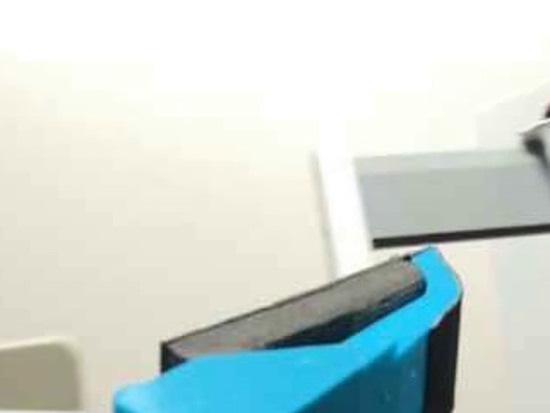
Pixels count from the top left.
Tell me how far into the scene point (74, 129) sits, measured from the camera. Measure in m.
=> 1.020 meters.
Give me the depth of point (364, 125). Measure in m.
=> 1.054 meters.
Tell me the distance from the viewpoint to point (249, 24). Measure in m.
=> 1.062 meters.
